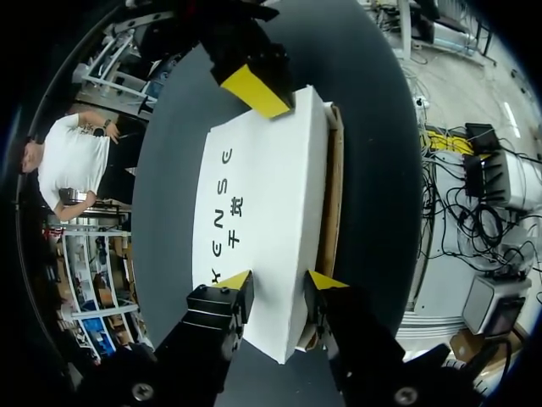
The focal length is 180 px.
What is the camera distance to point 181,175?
0.288m

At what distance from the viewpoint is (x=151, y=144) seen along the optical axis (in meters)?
0.410

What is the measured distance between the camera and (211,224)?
0.156 m

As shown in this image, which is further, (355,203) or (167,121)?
(167,121)

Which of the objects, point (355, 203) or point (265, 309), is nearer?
point (265, 309)

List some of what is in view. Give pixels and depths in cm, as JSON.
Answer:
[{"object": "dark table", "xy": [170, 213], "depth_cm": 30.2}]

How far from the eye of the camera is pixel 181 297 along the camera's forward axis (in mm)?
279

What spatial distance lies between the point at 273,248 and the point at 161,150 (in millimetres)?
416

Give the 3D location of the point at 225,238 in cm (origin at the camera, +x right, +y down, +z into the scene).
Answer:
(-4.4, 2.4, 14.2)

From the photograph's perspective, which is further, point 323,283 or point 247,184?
point 247,184

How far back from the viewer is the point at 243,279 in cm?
10.5

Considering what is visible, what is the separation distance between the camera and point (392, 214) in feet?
0.427

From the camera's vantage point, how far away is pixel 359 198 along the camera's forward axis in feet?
0.478

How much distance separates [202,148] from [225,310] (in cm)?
26.0

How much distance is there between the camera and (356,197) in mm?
147

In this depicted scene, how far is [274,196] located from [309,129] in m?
0.048

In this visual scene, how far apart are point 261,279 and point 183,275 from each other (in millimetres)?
234

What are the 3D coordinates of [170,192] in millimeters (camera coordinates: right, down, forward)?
(-215, -35, 308)
